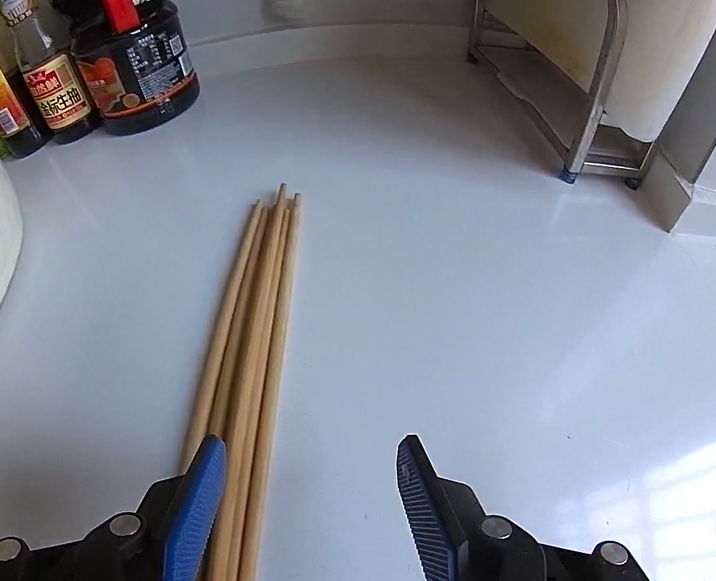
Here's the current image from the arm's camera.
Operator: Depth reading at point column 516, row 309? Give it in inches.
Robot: About 8 in.
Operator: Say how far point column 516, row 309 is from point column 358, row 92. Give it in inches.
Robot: About 9 in.
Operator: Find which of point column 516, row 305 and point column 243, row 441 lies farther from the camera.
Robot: Point column 516, row 305.
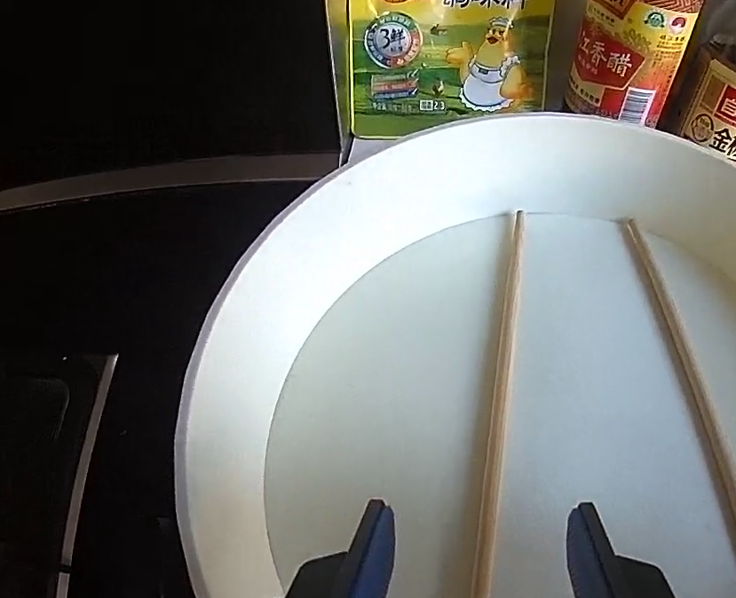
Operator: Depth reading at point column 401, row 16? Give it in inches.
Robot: About 12 in.
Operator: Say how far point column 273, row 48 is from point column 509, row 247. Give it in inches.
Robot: About 7 in.
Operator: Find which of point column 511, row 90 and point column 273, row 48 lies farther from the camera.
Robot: Point column 511, row 90.
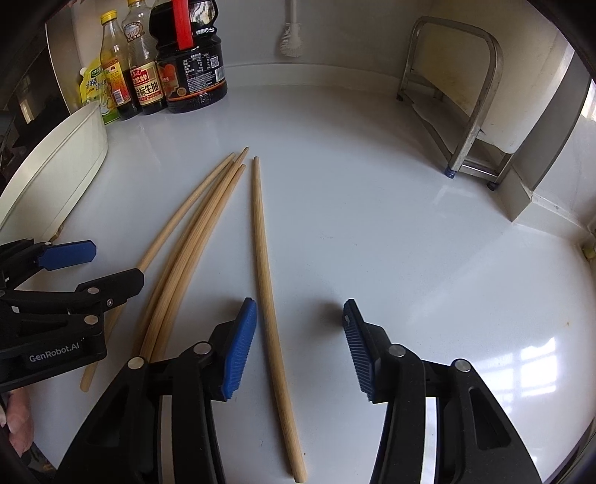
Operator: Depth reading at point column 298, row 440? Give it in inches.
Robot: About 3 in.
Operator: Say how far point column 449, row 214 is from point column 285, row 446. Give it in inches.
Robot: About 8 in.
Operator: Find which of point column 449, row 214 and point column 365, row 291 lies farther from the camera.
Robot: Point column 449, row 214.
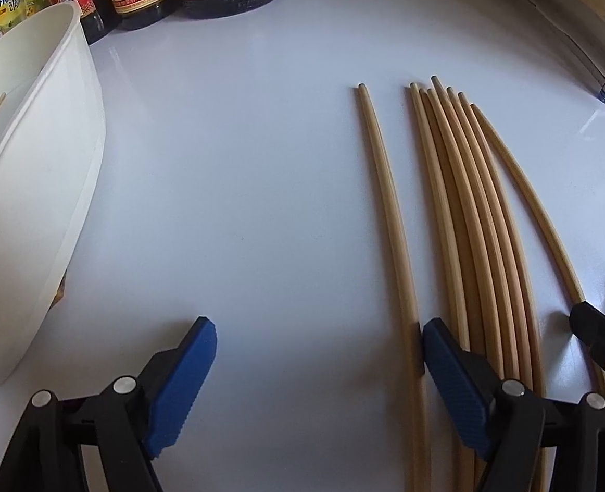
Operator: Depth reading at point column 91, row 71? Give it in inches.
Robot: About 5 in.
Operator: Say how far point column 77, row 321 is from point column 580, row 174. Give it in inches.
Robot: About 12 in.
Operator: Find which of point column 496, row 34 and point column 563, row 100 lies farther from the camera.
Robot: Point column 496, row 34.
